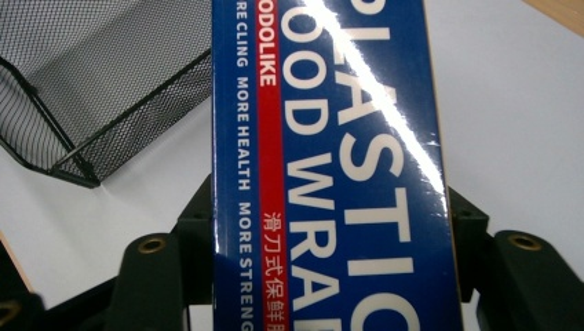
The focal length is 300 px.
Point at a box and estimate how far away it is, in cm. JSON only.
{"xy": [331, 166], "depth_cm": 7.2}
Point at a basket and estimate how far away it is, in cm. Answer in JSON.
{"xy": [97, 88], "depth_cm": 29.6}
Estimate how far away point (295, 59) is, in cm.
7.6
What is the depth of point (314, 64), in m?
0.076
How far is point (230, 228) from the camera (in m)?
0.070
